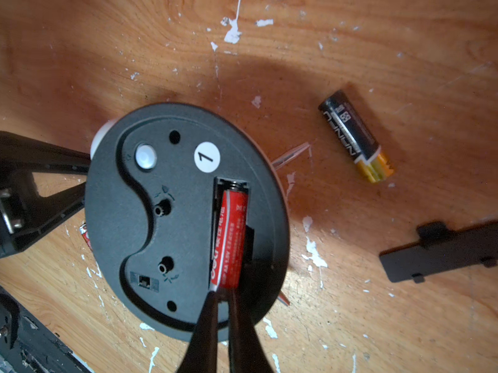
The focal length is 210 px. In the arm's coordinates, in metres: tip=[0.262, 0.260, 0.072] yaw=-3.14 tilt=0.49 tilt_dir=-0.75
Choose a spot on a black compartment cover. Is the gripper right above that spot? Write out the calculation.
Black compartment cover: pixel (449, 250)
Spot straight below the gripper: (225, 301)
Error right in the picture: about 0.102 m
Error up in the picture: about 0.016 m
Picture right, in the arm's axes = (cos(yaw), sin(yaw)) = (cos(-3.14), sin(-3.14)) = (-1.000, -0.002)
Picture up, in the arm's axes = (-sin(yaw), cos(yaw)) = (0.002, -1.000)
Move = error right * picture right + error up * picture up = 0.102 * (-1.000, -0.002) + 0.016 * (0.002, -1.000) = (-0.102, -0.016) m
Target = tip + move = (0.262, 0.260) + (-0.102, -0.016) = (0.160, 0.244) m
Distance to move = sqrt((-0.102)^2 + (-0.016)^2) = 0.103 m
Lined up (within 0.02 m)? 0.103 >= 0.02, so no
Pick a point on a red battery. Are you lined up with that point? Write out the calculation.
Red battery: pixel (231, 235)
Spot straight below the gripper: (225, 301)
Error right in the picture: about 0.002 m
Error up in the picture: about 0.029 m
Picture right, in the arm's axes = (cos(yaw), sin(yaw)) = (cos(-3.14), sin(-3.14)) = (-1.000, -0.002)
Picture up, in the arm's axes = (-sin(yaw), cos(yaw)) = (0.002, -1.000)
Move = error right * picture right + error up * picture up = 0.002 * (-1.000, -0.002) + 0.029 * (0.002, -1.000) = (-0.002, -0.029) m
Target = tip + move = (0.262, 0.260) + (-0.002, -0.029) = (0.260, 0.231) m
Distance to move = sqrt((-0.002)^2 + (-0.029)^2) = 0.029 m
Lined up (within 0.02 m)? 0.029 >= 0.02, so no
